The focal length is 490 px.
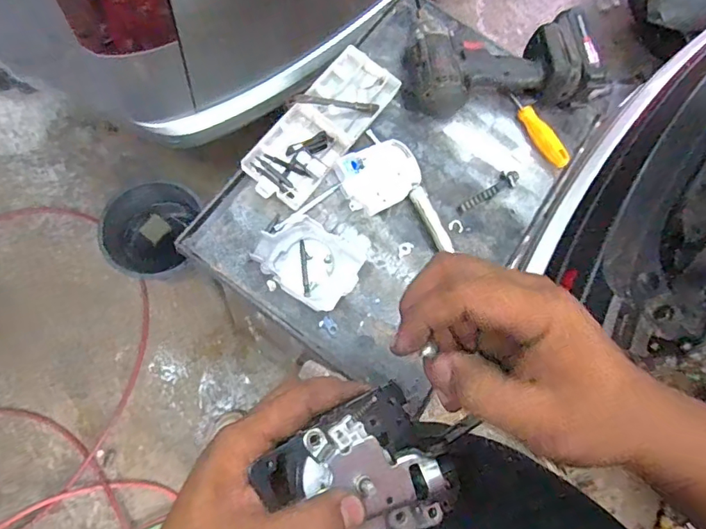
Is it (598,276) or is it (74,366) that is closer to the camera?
(598,276)

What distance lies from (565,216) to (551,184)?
716 millimetres

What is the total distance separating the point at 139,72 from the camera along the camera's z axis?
3.251ft

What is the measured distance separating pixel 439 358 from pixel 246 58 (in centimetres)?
102.3

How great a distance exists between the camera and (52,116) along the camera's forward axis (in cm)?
146.2

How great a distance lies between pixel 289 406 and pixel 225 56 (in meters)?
0.992

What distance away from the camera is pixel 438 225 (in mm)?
571

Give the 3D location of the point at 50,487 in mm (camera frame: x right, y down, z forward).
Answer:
(-733, 536, 1202)

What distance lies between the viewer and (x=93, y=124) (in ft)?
4.865

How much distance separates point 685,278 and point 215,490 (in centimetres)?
102.8

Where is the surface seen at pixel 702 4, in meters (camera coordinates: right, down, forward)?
(1.004, -0.750, 1.400)

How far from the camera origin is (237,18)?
3.368ft

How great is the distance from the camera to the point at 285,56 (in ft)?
3.655

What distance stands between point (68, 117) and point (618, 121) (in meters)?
1.565

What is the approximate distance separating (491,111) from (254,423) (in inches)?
20.24

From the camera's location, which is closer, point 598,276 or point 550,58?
point 550,58

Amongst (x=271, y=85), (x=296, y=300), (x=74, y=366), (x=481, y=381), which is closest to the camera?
(x=481, y=381)

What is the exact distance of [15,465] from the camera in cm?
119.8

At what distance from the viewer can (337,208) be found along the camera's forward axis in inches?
22.79

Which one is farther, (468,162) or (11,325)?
(11,325)

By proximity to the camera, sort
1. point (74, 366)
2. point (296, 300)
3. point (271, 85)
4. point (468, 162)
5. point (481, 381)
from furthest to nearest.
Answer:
point (74, 366), point (271, 85), point (468, 162), point (296, 300), point (481, 381)

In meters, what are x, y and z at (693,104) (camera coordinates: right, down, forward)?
(0.737, -0.351, 1.072)

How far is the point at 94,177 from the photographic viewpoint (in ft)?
4.659
